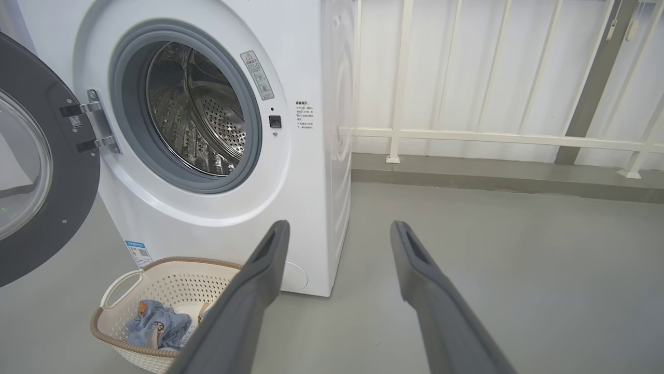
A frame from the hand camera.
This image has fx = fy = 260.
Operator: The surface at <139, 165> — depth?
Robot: Somewhere near 570 millimeters.
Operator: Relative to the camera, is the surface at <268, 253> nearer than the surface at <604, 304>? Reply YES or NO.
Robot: YES
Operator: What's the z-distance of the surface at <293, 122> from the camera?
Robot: Maybe 438 millimeters.
